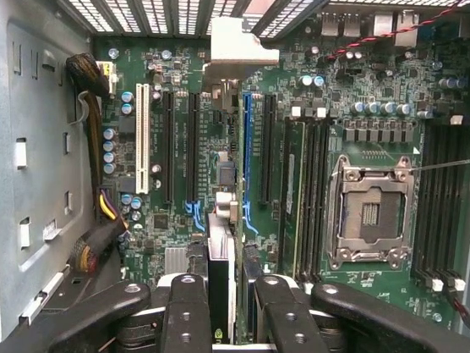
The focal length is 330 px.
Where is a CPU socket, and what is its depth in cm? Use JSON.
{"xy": [372, 209], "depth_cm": 28.9}
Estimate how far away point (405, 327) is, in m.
0.082
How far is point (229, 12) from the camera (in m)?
0.201
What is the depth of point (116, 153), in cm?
27.1
